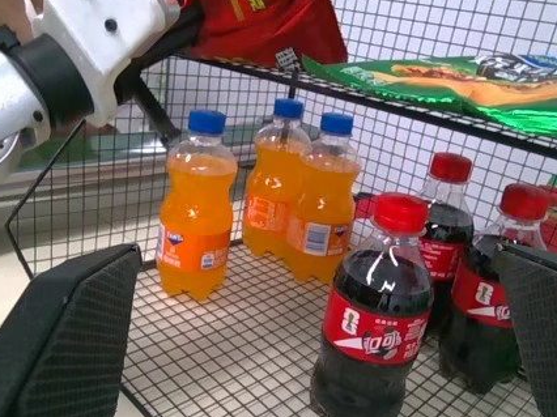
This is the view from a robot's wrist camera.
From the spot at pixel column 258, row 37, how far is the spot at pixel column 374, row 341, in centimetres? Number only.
18.9
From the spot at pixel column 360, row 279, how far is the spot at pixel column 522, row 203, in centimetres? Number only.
12.9
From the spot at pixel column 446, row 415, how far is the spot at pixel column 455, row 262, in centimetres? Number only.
11.2
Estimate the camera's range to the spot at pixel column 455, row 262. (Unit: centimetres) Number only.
39.1
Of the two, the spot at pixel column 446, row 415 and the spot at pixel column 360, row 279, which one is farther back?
spot at pixel column 446, row 415
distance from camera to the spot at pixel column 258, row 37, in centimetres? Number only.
30.6
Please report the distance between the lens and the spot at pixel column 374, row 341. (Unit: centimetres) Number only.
29.4
